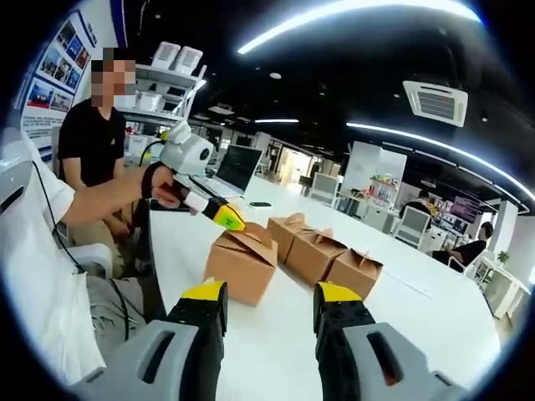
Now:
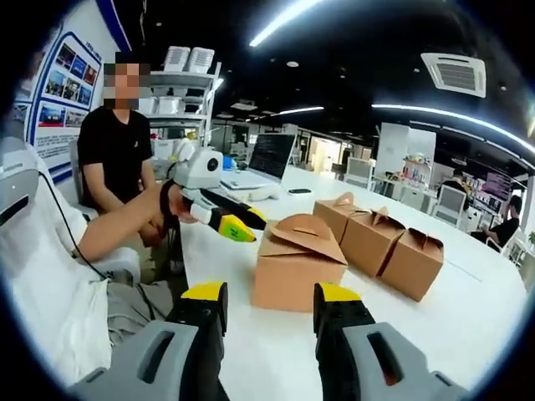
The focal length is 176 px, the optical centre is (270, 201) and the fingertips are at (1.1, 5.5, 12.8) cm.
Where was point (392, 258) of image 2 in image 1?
[330, 272]
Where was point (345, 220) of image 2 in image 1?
[292, 237]
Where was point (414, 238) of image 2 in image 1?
[353, 257]
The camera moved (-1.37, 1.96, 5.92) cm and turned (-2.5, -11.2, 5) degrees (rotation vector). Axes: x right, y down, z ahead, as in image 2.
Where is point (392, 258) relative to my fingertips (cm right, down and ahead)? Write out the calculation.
Match in image 1: (330, 272)
Lens distortion: too large to triangulate
Depth by eye ≈ 22.8 cm
Right of the camera ≈ 20.2 cm
Down from the camera ≈ 9.4 cm
Offset = (right, down, depth) − fingertips = (20.2, 9.4, 22.8) − (1.1, 5.5, 12.8) = (19.1, 3.9, 10.0) cm
Between the fingers? no
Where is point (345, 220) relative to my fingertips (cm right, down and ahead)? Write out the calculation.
Match in image 1: (292, 237)
Lens distortion: too large to triangulate
Depth by eye ≈ 31.2 cm
Right of the camera ≈ 14.3 cm
Down from the camera ≈ 3.7 cm
Offset = (right, down, depth) − fingertips = (14.3, 3.7, 31.2) − (1.1, 5.5, 12.8) = (13.2, -1.8, 18.4) cm
Between the fingers? no
